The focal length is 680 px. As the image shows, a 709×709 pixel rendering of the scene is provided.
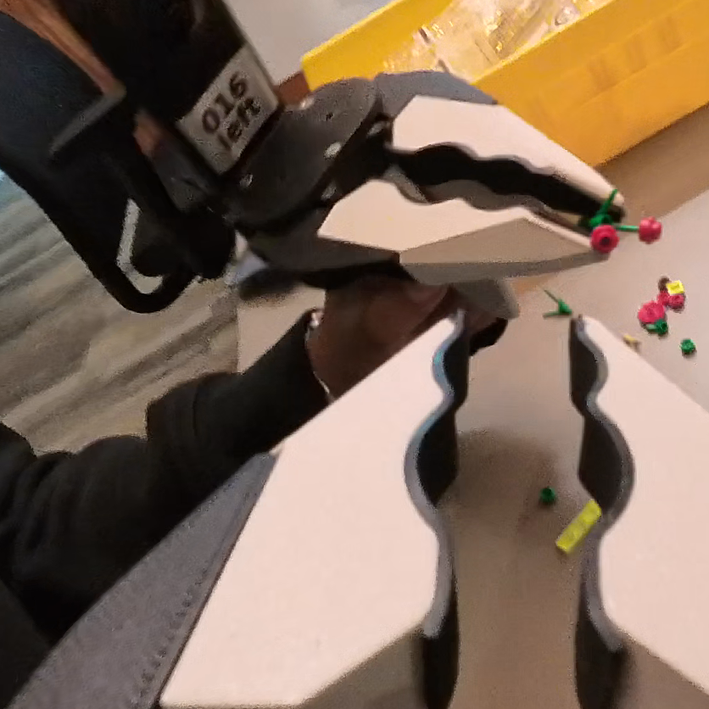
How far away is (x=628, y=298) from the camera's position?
359mm

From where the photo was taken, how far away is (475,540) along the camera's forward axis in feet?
1.052

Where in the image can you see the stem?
(625, 231)

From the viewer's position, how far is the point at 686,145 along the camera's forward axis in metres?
0.414

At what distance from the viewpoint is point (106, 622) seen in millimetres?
79

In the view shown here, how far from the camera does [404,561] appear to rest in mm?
78

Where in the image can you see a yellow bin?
(554, 26)

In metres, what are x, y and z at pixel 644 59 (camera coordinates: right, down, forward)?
(0.183, -0.184, 0.400)

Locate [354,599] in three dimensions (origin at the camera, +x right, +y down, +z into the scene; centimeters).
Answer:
(0.1, 2.6, 7.5)

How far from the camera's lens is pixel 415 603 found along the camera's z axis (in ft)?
0.239

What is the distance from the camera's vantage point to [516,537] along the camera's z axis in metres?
0.308

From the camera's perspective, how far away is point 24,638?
1.074 ft
